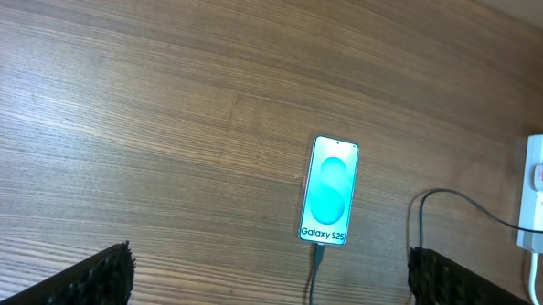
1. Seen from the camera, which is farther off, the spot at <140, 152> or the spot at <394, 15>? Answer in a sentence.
Of the spot at <140, 152> and the spot at <394, 15>, the one with the larger depth is the spot at <394, 15>.
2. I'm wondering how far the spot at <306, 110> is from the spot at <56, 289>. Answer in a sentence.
The distance from the spot at <56, 289> to the spot at <306, 110> is 0.382 metres.
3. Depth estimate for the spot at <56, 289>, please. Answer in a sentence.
The distance from the camera to the spot at <56, 289> is 0.065 metres.
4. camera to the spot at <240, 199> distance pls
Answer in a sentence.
In this image, the depth of the spot at <240, 199> is roughly 0.387 metres.
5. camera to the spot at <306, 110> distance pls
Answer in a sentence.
The estimated depth of the spot at <306, 110> from the camera is 0.423 metres.
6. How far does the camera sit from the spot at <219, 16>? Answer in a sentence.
From the lens, the spot at <219, 16> is about 0.403 metres away.
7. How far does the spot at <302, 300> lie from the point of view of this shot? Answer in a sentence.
Looking through the camera, the spot at <302, 300> is about 0.396 metres away.
